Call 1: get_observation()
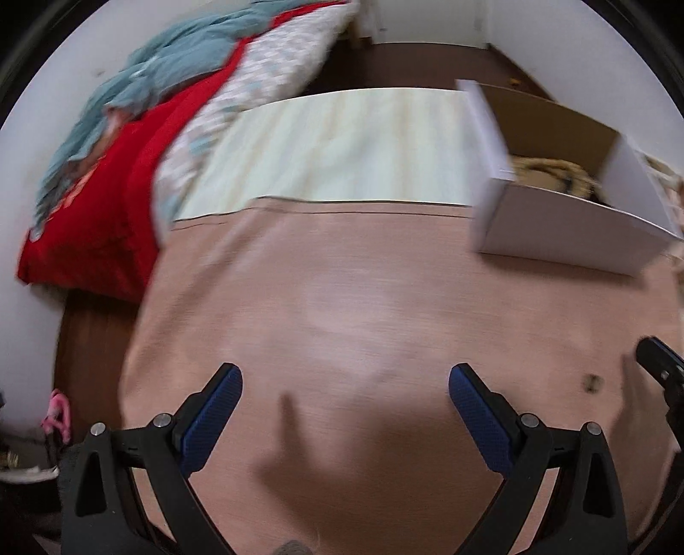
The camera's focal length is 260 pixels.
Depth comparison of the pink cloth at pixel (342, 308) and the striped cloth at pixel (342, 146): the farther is the striped cloth.
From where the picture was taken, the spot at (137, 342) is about 0.18 m away.
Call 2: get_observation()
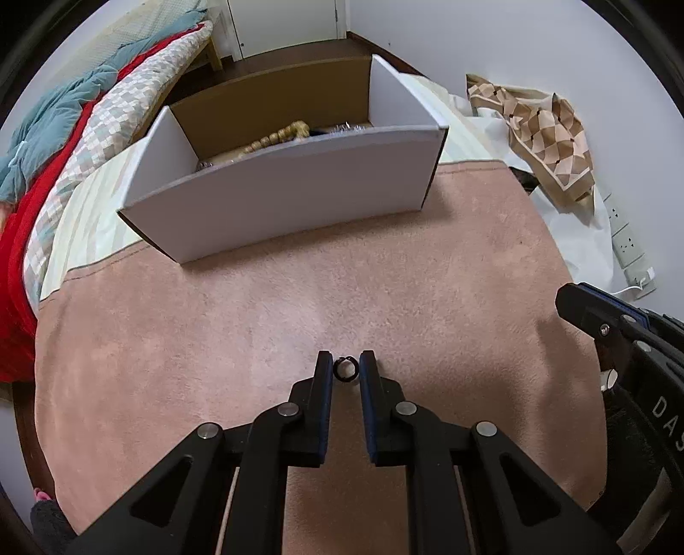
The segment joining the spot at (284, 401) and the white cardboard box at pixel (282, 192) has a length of 0.11 m.
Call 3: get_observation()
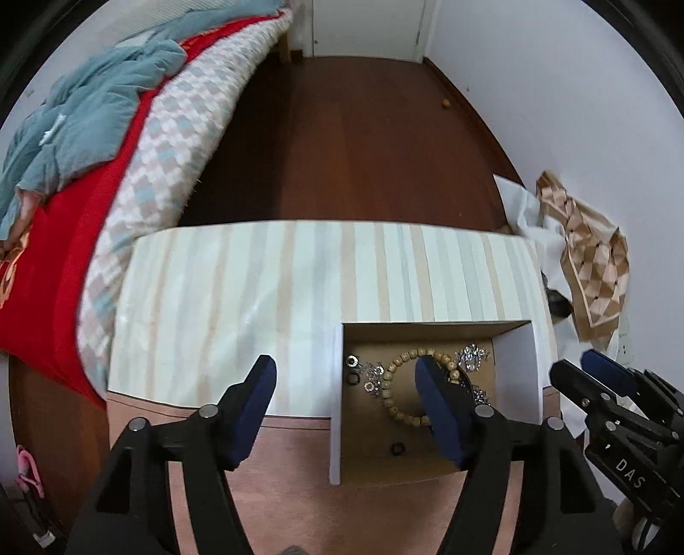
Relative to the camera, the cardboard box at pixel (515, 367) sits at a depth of 0.21 m.
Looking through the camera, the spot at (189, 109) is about 0.37 m away.
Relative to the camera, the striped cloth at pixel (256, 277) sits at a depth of 0.27 m.
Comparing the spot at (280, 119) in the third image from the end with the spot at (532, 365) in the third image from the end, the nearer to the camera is the spot at (532, 365) in the third image from the end.
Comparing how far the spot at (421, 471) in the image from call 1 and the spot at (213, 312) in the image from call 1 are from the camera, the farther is the spot at (213, 312) in the image from call 1.
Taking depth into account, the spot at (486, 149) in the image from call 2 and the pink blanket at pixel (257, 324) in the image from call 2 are 0.25 m apart.
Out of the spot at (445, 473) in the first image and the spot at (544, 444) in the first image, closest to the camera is the spot at (544, 444) in the first image.
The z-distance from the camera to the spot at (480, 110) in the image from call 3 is 1.02 m.
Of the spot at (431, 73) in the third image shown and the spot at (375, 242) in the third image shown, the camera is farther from the spot at (431, 73) in the third image shown.
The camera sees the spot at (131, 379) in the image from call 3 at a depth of 0.21 m.
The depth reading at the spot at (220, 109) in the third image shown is 0.42 m.
